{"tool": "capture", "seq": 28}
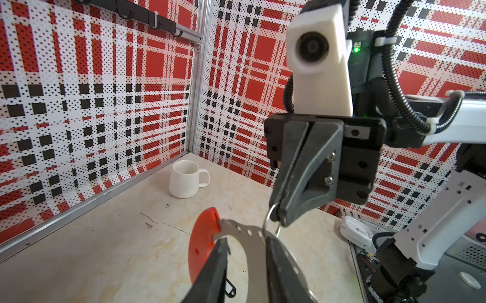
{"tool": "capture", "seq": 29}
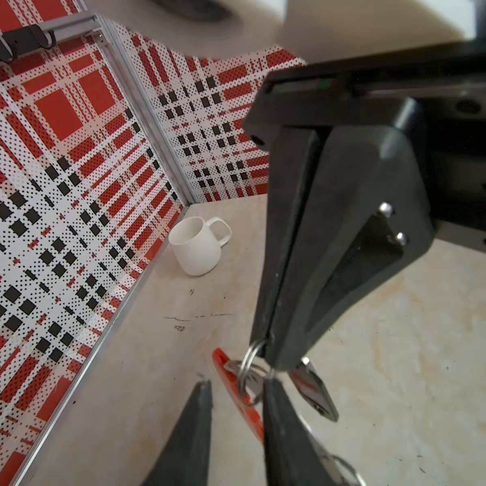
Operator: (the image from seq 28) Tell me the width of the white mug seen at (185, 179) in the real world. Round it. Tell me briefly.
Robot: In reality, the white mug seen at (185, 179) is 14 centimetres wide.
